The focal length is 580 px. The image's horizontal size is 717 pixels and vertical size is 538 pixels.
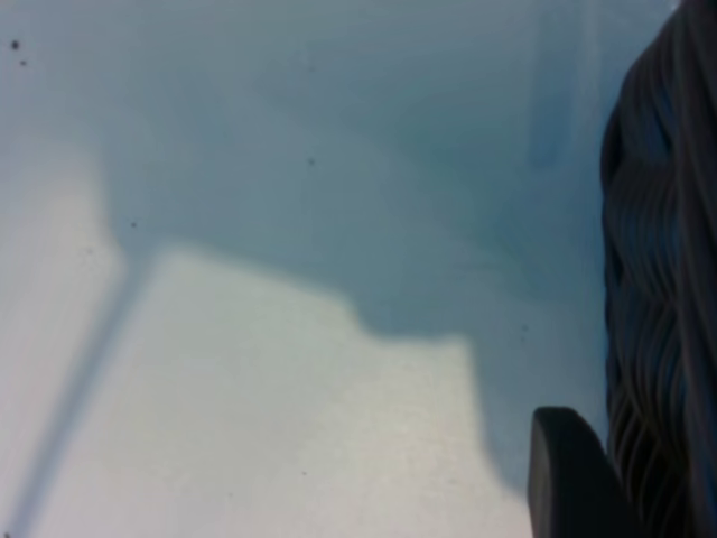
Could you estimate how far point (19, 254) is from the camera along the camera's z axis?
0.13 meters

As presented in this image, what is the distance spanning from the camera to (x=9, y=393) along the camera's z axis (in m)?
0.14

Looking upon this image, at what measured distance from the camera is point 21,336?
5.39 inches

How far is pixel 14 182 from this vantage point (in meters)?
0.13

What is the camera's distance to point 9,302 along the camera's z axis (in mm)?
135

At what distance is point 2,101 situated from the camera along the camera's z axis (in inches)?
4.96

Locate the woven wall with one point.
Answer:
(661, 281)
